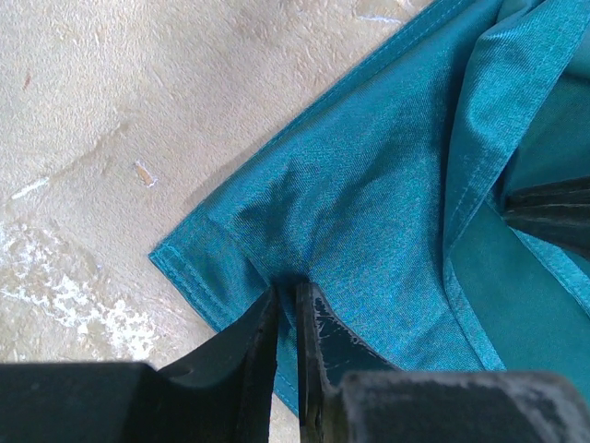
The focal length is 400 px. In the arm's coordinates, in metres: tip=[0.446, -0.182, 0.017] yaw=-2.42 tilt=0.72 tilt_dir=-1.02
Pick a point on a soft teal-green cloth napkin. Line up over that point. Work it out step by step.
Soft teal-green cloth napkin: at (479, 111)
Going straight down, the gripper lands at: (293, 292)
Error right in the picture ≈ 0.063 m
Error up in the picture ≈ 0.066 m
Picture right, in the arm's axes = (cos(yaw), sin(yaw)) = (cos(-2.42), sin(-2.42)) = (-0.751, -0.661)
Picture up, in the arm's axes = (-sin(yaw), cos(yaw)) = (0.661, -0.751)
Move = error right × picture right + error up × picture up = 0.063 × (-0.751, -0.661) + 0.066 × (0.661, -0.751) = (-0.004, -0.091) m
Goal = tip + move = (0.446, -0.182) + (-0.004, -0.091) = (0.442, -0.273) m
Distance to move = √((-0.004)² + (-0.091)²) = 0.091 m
Lined up to begin with (within 0.02 m)? 0.091 ≥ 0.02, so no
